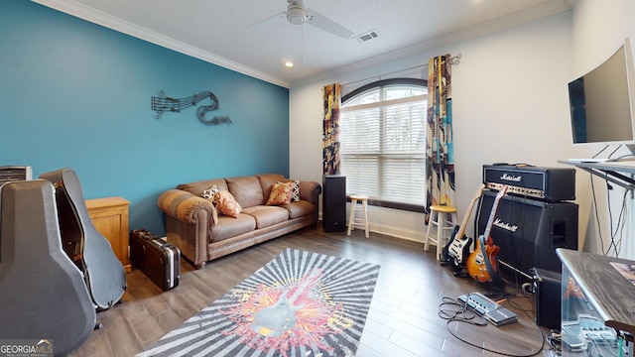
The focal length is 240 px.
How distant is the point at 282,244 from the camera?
3.38m

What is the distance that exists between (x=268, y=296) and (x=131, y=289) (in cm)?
130

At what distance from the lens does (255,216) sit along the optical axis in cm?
320

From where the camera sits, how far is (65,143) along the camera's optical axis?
243cm

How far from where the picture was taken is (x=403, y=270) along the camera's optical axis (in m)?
2.59

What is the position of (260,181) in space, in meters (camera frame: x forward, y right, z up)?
(4.14, -1.00, -0.06)

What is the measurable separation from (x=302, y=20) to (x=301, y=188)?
2712 mm

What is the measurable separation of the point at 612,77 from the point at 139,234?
12.8ft

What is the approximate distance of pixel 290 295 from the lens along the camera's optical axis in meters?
2.12

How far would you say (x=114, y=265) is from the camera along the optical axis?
1.91 meters

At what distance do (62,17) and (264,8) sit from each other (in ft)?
6.61

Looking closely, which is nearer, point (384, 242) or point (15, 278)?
point (15, 278)

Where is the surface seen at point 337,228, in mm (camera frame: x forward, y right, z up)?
(3906, 338, -832)

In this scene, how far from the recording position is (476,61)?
9.59 ft

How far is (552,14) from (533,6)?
0.20 meters

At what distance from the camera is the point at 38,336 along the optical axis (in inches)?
49.2

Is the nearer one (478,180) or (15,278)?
(15,278)

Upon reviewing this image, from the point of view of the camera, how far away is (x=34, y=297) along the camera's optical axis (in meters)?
1.26

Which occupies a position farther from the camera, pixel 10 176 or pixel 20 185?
pixel 10 176

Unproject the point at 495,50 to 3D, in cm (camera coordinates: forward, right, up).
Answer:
(279, 212, 153)

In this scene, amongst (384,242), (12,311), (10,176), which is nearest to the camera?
(12,311)

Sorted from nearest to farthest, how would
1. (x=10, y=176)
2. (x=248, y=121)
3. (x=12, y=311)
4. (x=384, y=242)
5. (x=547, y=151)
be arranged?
(x=12, y=311) < (x=10, y=176) < (x=547, y=151) < (x=384, y=242) < (x=248, y=121)

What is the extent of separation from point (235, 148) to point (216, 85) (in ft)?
3.32
